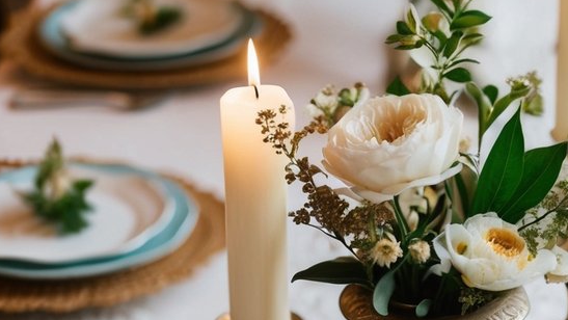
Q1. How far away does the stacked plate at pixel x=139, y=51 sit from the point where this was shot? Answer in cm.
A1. 237.0 centimetres.

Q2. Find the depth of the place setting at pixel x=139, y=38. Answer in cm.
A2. 241.7 centimetres.

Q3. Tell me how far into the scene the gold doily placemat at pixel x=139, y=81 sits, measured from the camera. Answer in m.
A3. 2.332 metres.

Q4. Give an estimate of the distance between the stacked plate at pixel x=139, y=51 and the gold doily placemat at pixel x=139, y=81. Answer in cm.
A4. 5.3 centimetres.

